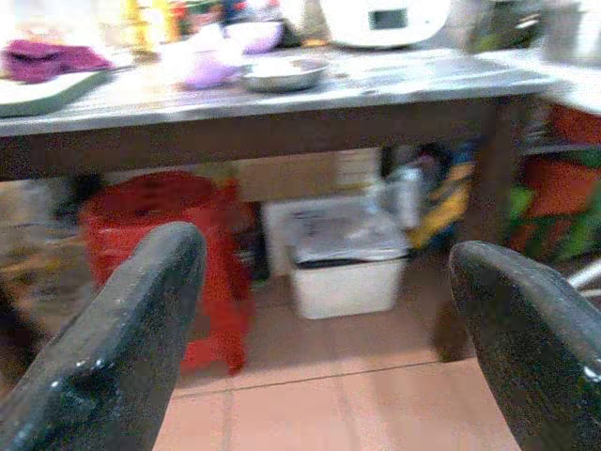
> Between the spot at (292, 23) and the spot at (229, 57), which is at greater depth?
The spot at (292, 23)
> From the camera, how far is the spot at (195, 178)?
36.8 inches
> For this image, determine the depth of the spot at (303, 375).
38.9 inches
